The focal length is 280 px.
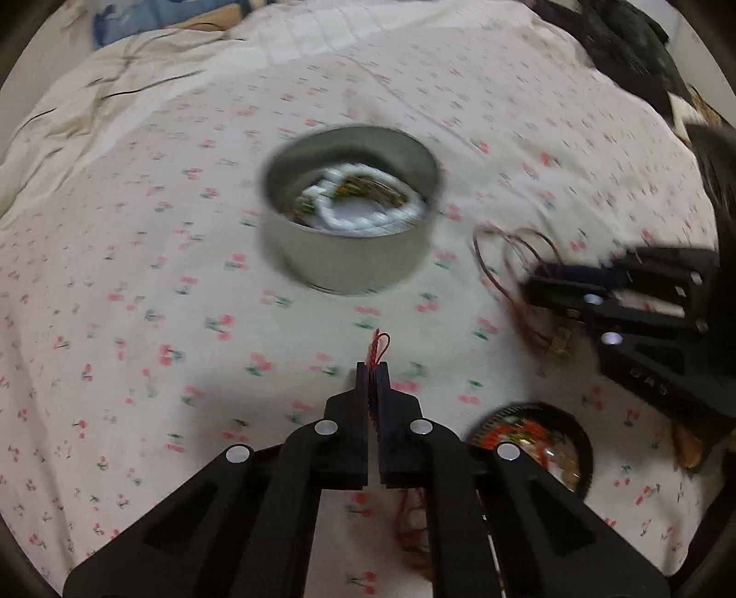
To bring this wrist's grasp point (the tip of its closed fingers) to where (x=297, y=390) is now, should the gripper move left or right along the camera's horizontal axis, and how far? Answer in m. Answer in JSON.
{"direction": "left", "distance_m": 0.032}

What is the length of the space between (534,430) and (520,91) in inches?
14.18

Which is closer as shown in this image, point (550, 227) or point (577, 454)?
point (577, 454)

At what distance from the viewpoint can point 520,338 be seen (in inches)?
5.34

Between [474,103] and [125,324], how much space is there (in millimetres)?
364

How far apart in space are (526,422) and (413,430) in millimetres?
84

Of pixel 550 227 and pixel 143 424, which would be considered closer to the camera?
pixel 143 424

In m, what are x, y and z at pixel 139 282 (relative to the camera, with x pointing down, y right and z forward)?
(-0.013, -0.160, 0.153)

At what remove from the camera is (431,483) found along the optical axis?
57 mm

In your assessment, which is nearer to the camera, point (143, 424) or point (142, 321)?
point (143, 424)

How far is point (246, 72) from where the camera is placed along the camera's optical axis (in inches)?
11.92

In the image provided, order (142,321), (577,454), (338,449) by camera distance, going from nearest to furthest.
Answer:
1. (338,449)
2. (577,454)
3. (142,321)

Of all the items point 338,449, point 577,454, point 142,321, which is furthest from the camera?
point 142,321

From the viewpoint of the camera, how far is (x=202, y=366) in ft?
0.42

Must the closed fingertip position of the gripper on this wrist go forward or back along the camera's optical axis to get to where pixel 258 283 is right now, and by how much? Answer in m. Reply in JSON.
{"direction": "forward", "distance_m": 0.021}

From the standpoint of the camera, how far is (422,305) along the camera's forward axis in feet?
0.48

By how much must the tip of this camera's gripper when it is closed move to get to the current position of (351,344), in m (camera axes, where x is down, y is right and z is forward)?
(-0.013, -0.007, 0.005)

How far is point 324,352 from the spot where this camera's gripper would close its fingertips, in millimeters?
23

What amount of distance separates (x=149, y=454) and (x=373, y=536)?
13.4 centimetres

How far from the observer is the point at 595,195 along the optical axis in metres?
0.17

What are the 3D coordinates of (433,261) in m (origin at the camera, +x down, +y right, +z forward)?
(-0.022, 0.039, 0.161)

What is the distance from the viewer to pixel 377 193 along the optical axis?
0.586 feet

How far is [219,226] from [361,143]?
0.11 metres

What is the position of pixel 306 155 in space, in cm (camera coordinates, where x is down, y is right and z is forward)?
(-9.1, -3.8, 15.9)

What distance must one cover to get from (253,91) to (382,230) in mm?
306

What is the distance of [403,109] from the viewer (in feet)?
0.72

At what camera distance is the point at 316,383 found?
128 millimetres
